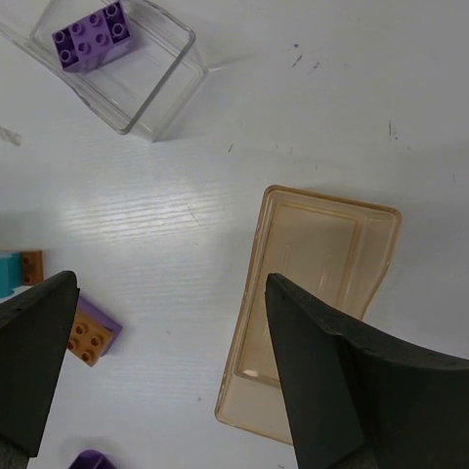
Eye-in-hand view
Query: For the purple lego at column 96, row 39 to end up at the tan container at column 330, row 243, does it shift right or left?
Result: right
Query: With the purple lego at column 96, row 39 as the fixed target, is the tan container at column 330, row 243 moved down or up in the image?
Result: up
